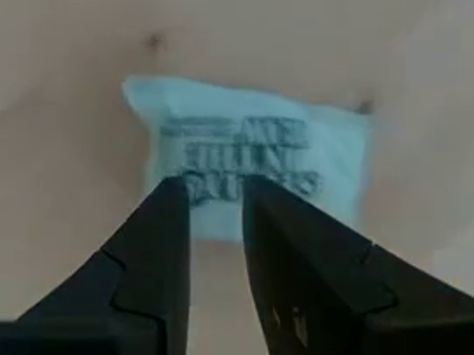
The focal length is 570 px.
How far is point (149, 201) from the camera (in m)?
0.093
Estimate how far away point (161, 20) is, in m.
0.125
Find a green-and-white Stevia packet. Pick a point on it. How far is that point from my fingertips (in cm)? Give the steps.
Where the fingertips would meet: at (211, 194), depth ≈ 11.0 cm
Green-and-white Stevia packet: at (230, 133), depth ≈ 12.6 cm
Ahead = object depth - fingertip depth = 12.6 - 11.0 = 1.6 cm
Right of the fingertips ≈ 0.6 cm
Down from the fingertips ≈ -1.1 cm
Distance = sqrt(ahead^2 + right^2 + down^2) = sqrt(1.6^2 + 0.6^2 + (-1.1)^2) = 2.0 cm
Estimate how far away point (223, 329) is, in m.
0.131
